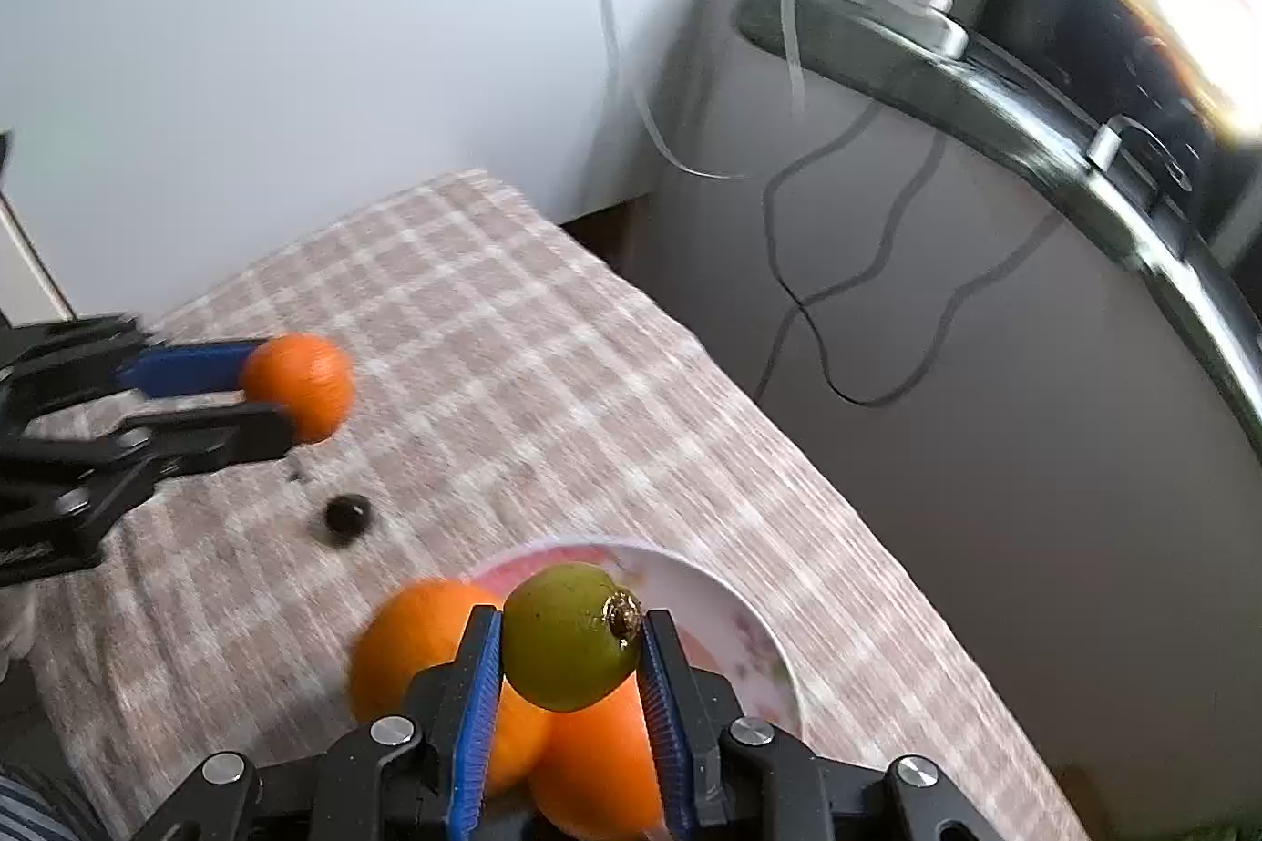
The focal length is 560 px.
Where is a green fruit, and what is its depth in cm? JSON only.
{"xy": [571, 633], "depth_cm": 10.9}
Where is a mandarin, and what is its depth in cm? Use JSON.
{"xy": [301, 385], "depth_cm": 15.0}
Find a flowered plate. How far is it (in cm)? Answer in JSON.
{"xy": [743, 626], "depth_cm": 23.2}
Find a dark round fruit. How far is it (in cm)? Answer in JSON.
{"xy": [346, 515], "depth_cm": 25.5}
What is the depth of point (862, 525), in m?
0.30
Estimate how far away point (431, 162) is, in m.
0.41
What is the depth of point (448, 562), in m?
0.27
